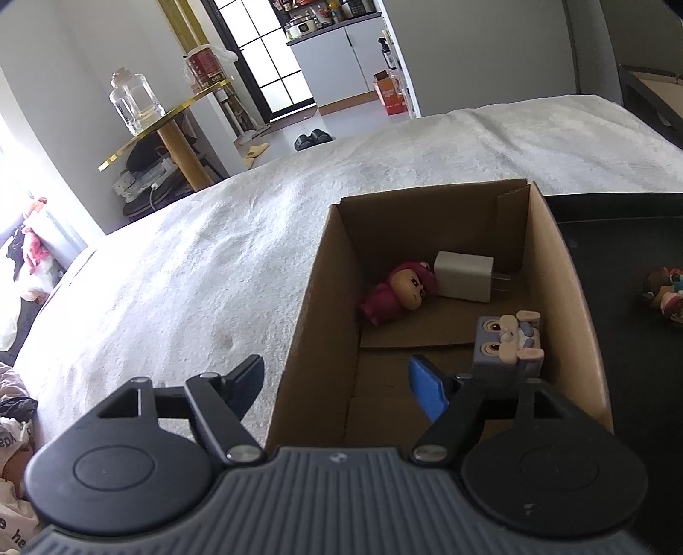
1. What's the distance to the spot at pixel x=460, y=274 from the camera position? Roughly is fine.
212 mm.
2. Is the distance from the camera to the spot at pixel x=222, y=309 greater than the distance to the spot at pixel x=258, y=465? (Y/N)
Y.
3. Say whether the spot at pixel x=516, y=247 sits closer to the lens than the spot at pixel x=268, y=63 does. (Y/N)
Y.
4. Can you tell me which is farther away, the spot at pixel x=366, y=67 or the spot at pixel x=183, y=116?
The spot at pixel x=366, y=67.
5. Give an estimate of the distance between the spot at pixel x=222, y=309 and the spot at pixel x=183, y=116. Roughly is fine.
1358 mm.
